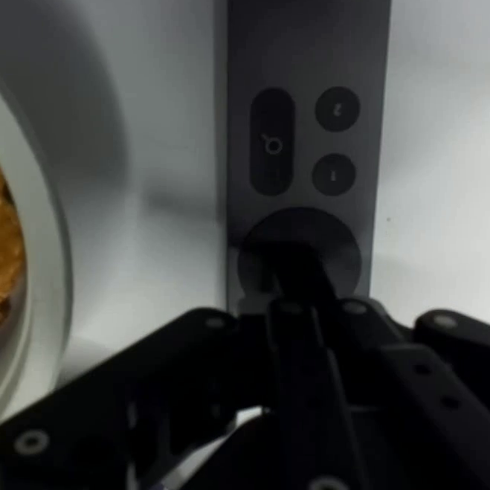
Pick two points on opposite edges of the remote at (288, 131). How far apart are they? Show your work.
Physical size ~ 4.8 cm
Edge pixels: (223, 129), (381, 136)
Size in the image = sqrt((381 - 223)**2 + (136 - 129)**2) = 158 px
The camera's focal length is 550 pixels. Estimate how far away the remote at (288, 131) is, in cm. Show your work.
Distance = focal length * physical size / size in the image = 550 * 4.8 / 158 = 16.7 cm
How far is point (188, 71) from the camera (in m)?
0.168
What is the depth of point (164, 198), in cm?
18.0
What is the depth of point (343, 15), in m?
0.157
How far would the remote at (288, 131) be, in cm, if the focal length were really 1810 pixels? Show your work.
Distance = focal length * physical size / size in the image = 1810 * 4.8 / 158 = 55.0 cm
